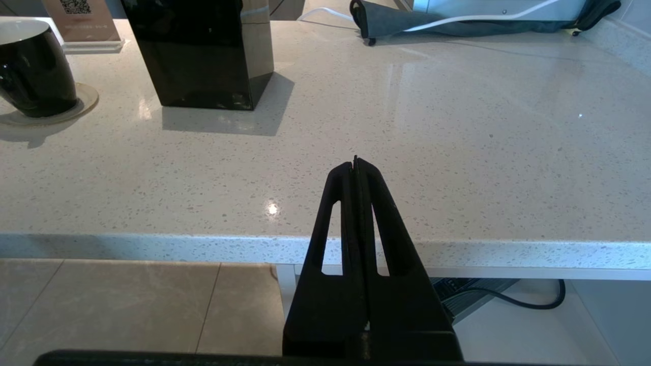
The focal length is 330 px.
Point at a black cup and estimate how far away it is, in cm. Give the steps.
Location: (37, 82)
Opposite edges: (38, 21), (38, 117)
Size in the image = 117 - 21 = 96 px
True size ≈ 11.8 cm
Depth = focal length × true size / size in the image = 330 × 11.8 / 96 = 40.6 cm
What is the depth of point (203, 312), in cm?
111.8
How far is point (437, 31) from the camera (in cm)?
65.8
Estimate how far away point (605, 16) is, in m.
0.653
